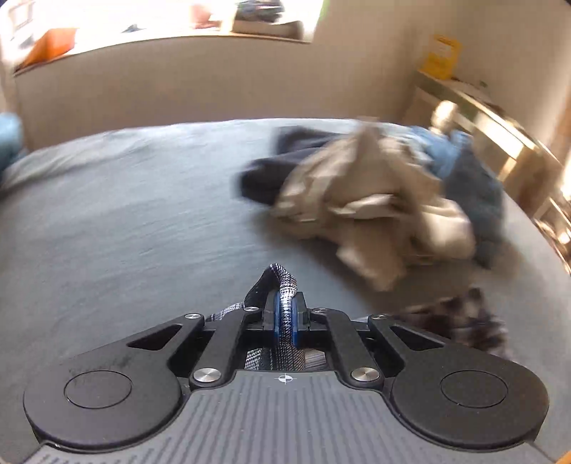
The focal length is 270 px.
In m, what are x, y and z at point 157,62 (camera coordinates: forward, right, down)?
(0.817, -0.511, -0.705)

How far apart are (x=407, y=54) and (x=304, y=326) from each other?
1.588 m

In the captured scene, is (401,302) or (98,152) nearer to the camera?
(401,302)

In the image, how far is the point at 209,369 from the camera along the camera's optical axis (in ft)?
0.208

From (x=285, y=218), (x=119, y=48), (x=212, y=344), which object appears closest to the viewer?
(x=212, y=344)

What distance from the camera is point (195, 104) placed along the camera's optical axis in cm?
101.0

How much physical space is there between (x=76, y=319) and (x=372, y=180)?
0.324 m

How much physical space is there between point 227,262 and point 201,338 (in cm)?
20.4

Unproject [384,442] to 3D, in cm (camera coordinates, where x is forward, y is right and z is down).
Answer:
(4.1, 2.1, 4.2)

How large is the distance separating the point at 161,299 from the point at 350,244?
198 mm

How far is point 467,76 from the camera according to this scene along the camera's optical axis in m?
1.152

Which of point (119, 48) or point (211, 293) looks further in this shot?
point (119, 48)

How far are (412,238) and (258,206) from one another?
0.199 m

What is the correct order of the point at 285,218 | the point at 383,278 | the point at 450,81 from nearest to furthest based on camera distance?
1. the point at 383,278
2. the point at 285,218
3. the point at 450,81

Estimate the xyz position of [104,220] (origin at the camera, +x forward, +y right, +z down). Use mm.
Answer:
(289, -233, -22)

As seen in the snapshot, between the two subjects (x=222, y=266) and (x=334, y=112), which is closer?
(x=222, y=266)

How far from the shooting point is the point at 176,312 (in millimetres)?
236

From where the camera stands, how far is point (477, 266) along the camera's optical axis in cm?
36.1

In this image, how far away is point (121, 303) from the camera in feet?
0.745

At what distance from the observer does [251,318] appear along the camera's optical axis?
0.330ft

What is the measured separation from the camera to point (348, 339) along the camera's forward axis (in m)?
0.079

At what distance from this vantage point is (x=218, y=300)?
253mm
